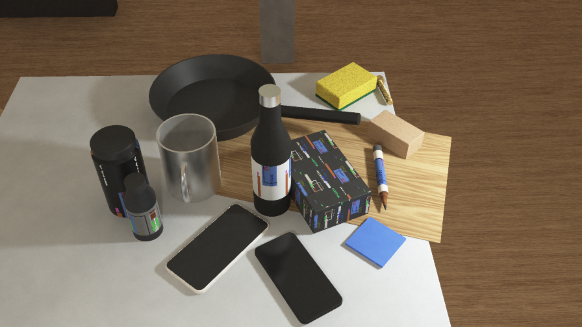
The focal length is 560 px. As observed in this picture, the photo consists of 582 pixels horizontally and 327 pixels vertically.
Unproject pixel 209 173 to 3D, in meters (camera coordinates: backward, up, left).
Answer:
(-0.885, -0.016, 0.130)

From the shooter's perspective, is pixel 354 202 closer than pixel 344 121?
Yes

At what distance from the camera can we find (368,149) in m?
1.007

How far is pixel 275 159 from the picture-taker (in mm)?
804

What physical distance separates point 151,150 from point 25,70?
1.889 meters

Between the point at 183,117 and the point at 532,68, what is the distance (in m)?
2.194

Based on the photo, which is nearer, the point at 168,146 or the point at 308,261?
the point at 308,261

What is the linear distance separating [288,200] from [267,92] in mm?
212

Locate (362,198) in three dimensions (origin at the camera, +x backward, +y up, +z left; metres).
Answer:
(-0.862, -0.054, -0.110)

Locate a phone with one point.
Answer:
[217, 248]

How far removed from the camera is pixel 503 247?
1883mm

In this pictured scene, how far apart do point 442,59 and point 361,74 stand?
168.9cm

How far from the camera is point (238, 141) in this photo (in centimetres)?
101.9

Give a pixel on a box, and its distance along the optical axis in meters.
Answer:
(395, 133), 0.981 meters

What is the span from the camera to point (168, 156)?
84.5 centimetres

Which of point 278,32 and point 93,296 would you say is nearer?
point 93,296

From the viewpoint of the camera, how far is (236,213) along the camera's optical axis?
889mm

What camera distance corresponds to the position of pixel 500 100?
8.010 feet

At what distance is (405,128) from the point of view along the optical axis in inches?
39.07

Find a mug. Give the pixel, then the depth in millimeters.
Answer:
(191,162), 849 millimeters
